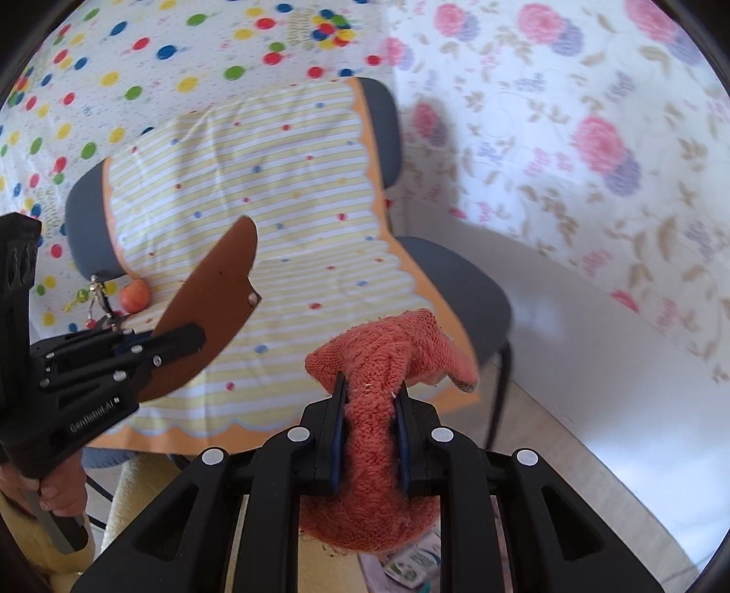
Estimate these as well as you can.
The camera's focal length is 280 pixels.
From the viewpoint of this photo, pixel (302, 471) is 0.07 m away.
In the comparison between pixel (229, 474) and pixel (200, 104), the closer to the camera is pixel (229, 474).
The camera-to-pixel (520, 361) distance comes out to 0.71 m.
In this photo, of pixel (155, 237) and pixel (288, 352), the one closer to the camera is pixel (288, 352).
